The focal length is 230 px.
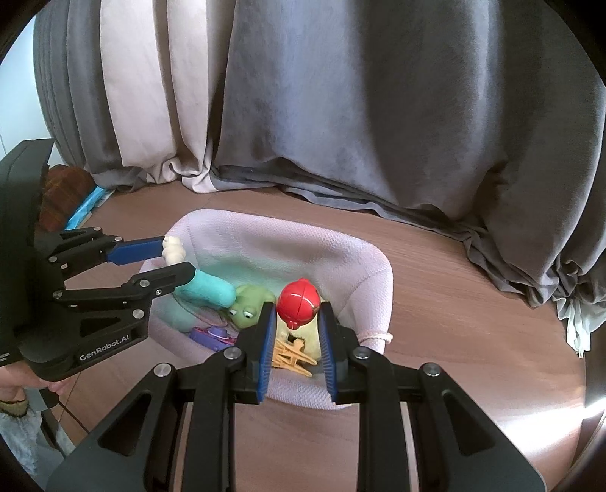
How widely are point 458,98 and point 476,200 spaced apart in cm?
19.2

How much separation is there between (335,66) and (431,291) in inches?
13.99

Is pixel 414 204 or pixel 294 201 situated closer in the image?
pixel 414 204

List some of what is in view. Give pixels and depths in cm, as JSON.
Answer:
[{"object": "red ball toy", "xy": [299, 303], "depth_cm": 11.3}, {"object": "worktop", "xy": [436, 303], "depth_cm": 28.5}]

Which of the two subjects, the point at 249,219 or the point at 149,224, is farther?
the point at 149,224

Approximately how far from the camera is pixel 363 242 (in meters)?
0.209

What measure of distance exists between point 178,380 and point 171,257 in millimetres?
122

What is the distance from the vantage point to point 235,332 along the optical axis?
24.9cm

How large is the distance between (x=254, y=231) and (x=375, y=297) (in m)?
0.134

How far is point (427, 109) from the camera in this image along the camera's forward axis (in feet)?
0.752

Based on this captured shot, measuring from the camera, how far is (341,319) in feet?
0.727

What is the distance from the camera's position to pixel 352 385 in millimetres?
64

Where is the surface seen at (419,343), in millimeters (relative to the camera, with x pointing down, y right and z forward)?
(123, 157, 249)

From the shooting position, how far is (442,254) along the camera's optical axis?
0.345 meters

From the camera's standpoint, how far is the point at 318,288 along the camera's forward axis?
0.242m

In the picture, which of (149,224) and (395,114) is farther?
(149,224)

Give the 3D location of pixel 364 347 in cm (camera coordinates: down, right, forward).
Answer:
(3.7, 2.5, 7.8)

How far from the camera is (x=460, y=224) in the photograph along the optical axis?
1.171 ft
